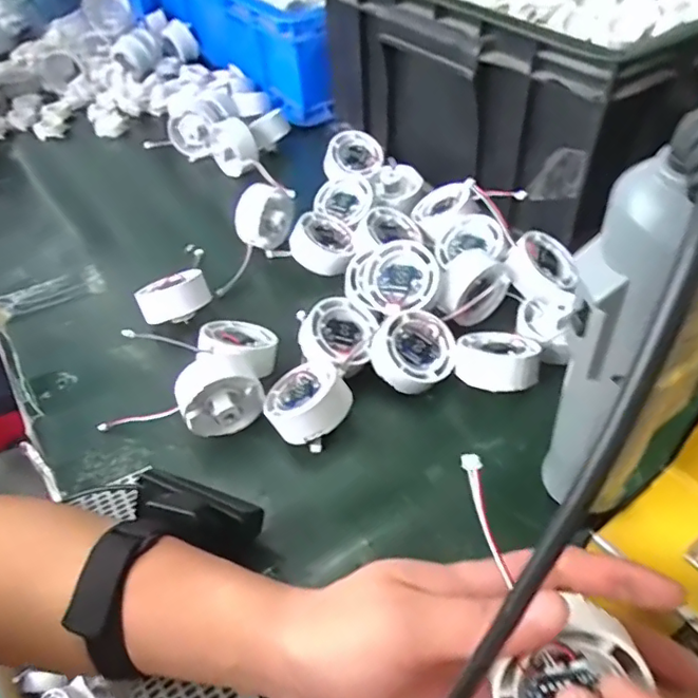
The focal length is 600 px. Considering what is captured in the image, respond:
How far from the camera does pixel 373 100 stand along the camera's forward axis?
23.96 inches

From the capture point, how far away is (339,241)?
515 millimetres

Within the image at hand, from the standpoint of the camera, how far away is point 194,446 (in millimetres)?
401

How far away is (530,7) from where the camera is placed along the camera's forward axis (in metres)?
0.521

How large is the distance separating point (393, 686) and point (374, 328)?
27.4 cm

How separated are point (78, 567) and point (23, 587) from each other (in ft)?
0.081

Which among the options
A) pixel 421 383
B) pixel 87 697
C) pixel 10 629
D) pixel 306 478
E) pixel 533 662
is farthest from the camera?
pixel 87 697

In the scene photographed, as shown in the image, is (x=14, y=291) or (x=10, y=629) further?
(x=14, y=291)

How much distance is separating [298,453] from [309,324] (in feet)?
0.311

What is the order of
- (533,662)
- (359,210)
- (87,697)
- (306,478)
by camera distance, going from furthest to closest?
1. (87,697)
2. (359,210)
3. (306,478)
4. (533,662)

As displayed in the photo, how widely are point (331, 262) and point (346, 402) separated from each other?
0.534 ft

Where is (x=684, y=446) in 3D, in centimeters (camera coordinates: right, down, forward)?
(15.2, 4.4, 27.1)

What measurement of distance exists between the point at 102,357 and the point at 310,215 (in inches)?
8.20

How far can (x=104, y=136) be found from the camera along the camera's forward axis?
0.757 m

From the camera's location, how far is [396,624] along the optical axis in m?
0.205

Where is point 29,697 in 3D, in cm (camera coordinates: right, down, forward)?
(-43.1, 46.9, 77.4)

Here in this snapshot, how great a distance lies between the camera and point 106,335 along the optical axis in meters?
0.491

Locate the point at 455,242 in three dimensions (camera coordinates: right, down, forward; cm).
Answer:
(8.8, -8.8, 49.9)

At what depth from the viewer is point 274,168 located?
689mm

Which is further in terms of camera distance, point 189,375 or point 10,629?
point 189,375

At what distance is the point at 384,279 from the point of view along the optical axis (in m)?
0.439

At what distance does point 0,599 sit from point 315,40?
0.598 meters

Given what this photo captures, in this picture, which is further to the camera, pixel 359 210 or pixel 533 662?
pixel 359 210
